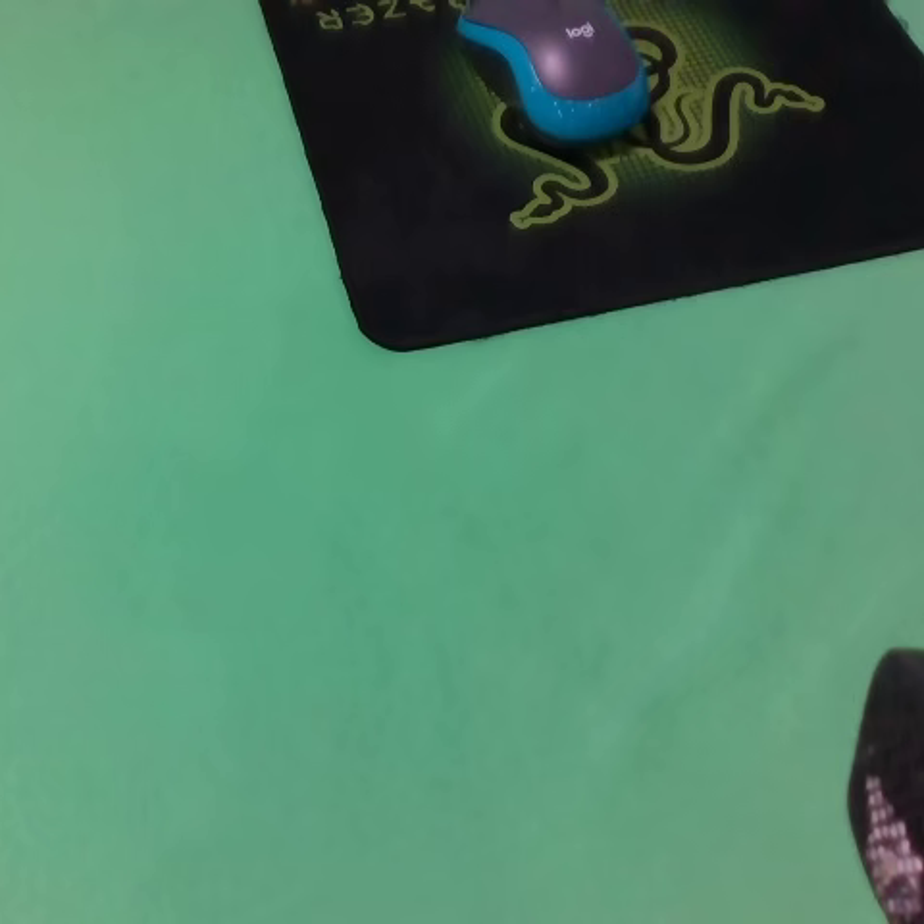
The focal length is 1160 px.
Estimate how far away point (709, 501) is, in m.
0.41
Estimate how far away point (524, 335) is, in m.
0.45
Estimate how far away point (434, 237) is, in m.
0.48
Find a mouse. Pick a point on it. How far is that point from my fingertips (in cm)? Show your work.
Where the fingertips would meet: at (352, 752), depth ≈ 12.4 cm
Mouse: at (563, 58), depth ≈ 47.9 cm
Ahead = object depth - fingertip depth = 47.9 - 12.4 = 35.5 cm
Right of the fingertips ≈ 9.5 cm
Down from the fingertips ≈ -19.7 cm
Total distance = √(ahead² + right² + down²) = √(35.5² + 9.5² + (-19.7)²) = 41.7 cm
